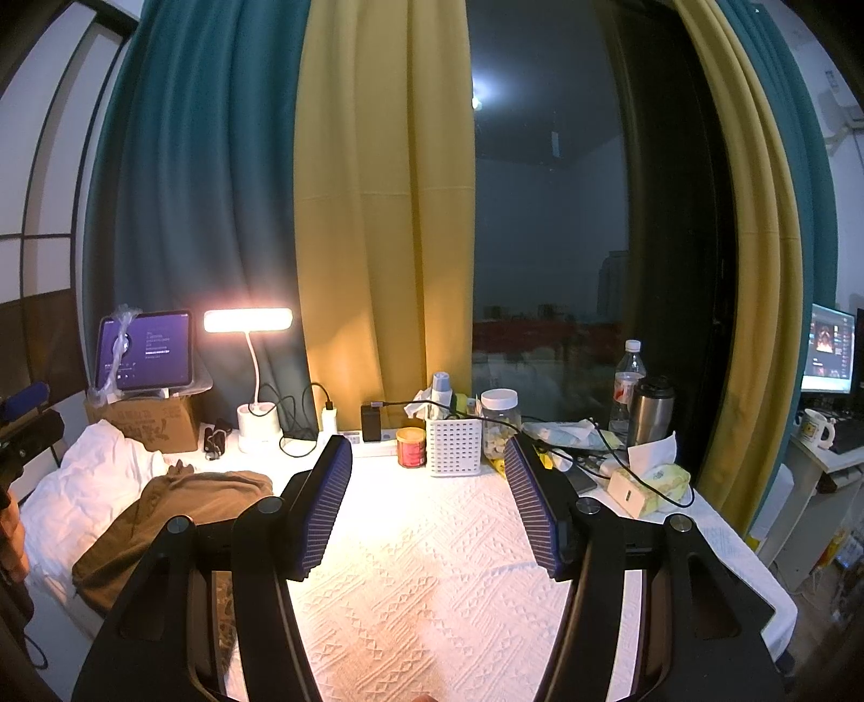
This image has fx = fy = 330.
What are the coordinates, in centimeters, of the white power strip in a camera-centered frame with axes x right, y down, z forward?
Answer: (-8.5, 18.8, 63.7)
